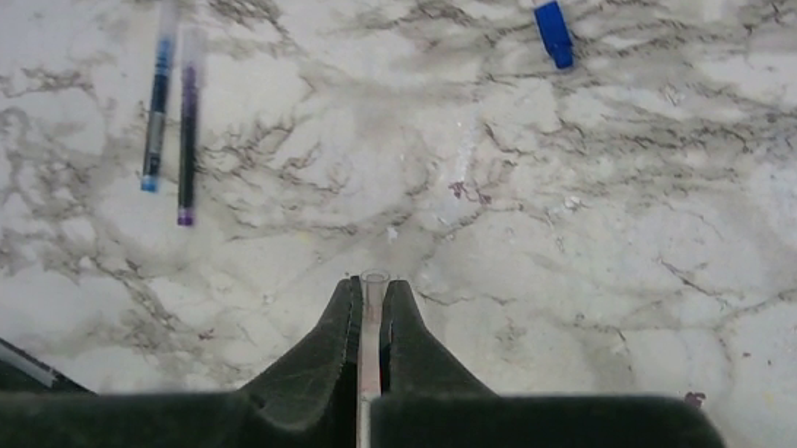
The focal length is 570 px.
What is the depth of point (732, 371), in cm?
24.9
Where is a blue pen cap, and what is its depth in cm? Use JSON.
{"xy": [553, 31], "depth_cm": 28.8}
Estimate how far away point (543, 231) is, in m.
0.291
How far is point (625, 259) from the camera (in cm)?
27.3
